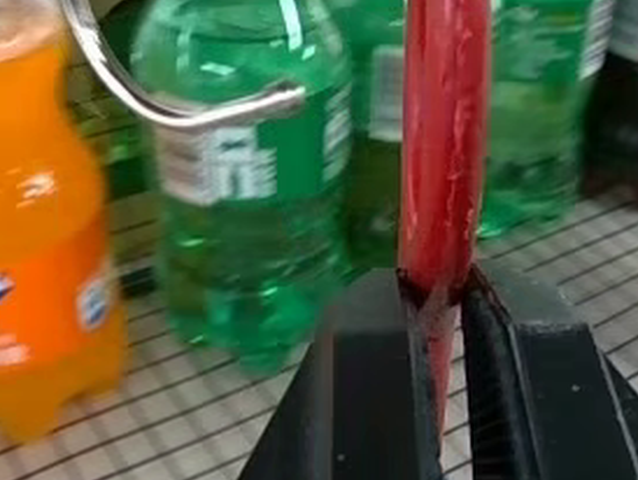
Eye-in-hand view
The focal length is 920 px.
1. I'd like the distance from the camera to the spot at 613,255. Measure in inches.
15.1 inches
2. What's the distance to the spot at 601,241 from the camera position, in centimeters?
39.2 centimeters
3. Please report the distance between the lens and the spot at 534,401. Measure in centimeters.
7.0 centimeters
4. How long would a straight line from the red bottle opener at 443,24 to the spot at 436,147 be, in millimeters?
12 millimeters
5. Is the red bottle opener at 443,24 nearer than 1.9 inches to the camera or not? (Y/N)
N
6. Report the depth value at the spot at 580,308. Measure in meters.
0.353 meters
